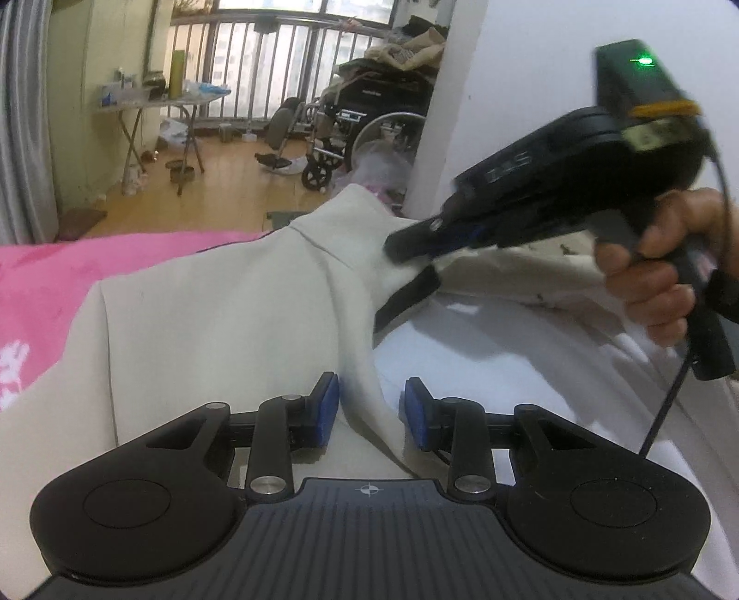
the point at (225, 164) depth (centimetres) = 167.4
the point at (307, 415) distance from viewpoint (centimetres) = 9.6
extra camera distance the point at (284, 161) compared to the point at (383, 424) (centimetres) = 147.7
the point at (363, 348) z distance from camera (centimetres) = 14.0
